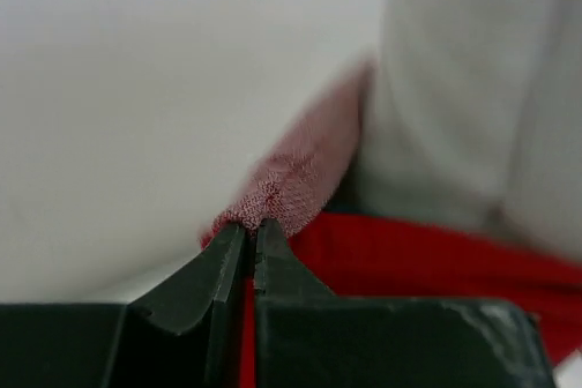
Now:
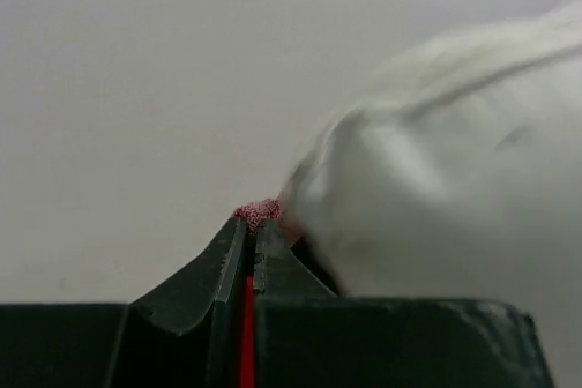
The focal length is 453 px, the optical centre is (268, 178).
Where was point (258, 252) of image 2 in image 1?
on the gripper
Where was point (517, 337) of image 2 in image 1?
on the gripper
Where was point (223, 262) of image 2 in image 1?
on the gripper
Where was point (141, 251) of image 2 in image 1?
[97, 152]
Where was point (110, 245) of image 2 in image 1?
[60, 144]
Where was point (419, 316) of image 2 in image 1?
on the gripper
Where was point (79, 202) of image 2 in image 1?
[19, 91]
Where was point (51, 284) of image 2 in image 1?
out of view
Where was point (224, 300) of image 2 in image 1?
on the gripper
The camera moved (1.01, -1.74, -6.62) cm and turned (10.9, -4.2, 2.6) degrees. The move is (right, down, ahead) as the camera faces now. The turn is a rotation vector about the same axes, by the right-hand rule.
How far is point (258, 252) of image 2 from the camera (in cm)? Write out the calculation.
Match in image 1: it moves with the camera, so can't triangulate
Depth ≈ 11.0 cm
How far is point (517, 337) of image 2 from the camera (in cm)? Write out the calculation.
Match in image 1: it moves with the camera, so can't triangulate
Depth ≈ 3.4 cm
